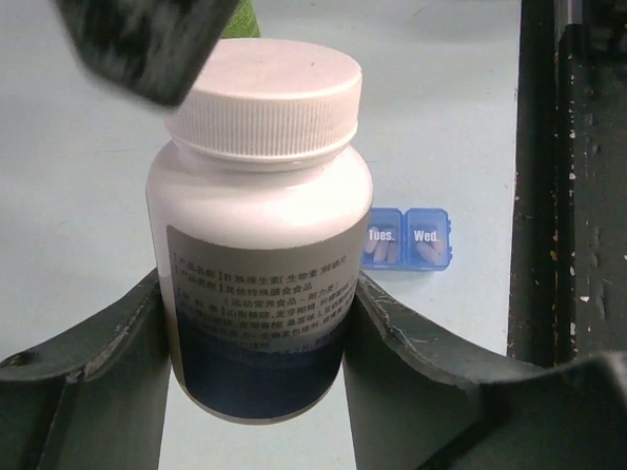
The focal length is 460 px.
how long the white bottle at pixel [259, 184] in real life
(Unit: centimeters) 9.2 cm
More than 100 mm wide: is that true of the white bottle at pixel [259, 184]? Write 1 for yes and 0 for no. 0
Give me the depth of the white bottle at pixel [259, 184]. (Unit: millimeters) 84 mm
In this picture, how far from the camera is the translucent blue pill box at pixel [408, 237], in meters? 0.294 m
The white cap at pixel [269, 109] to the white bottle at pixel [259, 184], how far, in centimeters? 1.5 cm
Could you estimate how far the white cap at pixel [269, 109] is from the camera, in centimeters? 7.5 cm
